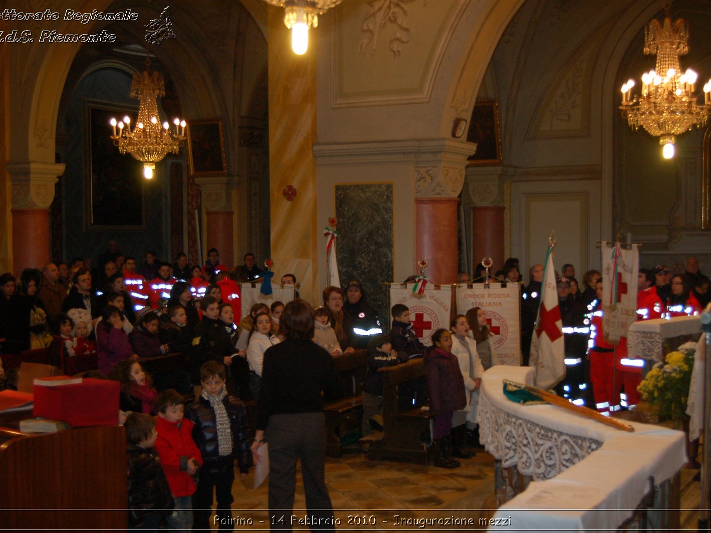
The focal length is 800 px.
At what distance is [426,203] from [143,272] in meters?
7.88

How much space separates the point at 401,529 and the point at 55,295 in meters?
6.63

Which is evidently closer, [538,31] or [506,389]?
[506,389]

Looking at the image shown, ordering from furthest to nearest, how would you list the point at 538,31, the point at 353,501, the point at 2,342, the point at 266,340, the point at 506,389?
the point at 538,31 → the point at 2,342 → the point at 266,340 → the point at 353,501 → the point at 506,389

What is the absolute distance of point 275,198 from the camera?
10.3 m

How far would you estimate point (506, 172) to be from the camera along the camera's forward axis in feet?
48.3

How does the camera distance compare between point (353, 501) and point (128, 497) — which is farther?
point (353, 501)

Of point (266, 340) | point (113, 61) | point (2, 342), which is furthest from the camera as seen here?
point (113, 61)

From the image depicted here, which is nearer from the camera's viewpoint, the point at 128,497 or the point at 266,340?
the point at 128,497

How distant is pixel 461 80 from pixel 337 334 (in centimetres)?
335

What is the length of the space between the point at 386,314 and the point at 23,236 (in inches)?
239

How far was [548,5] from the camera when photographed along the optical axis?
1413cm

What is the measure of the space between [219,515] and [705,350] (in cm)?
310

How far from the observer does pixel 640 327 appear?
6.98 meters

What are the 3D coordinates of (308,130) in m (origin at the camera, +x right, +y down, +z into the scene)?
(-0.58, -1.70, 10.08)

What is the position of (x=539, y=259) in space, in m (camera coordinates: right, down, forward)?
(3.43, -0.13, 14.94)

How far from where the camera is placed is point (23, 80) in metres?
12.2

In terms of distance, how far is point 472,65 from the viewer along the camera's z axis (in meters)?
9.53

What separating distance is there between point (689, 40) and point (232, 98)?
8.62 meters

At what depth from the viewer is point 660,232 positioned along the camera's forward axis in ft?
48.0

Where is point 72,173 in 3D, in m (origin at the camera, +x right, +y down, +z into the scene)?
(-6.56, -2.16, 18.74)

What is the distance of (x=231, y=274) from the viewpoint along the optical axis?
11.4 m

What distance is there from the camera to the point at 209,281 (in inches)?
503
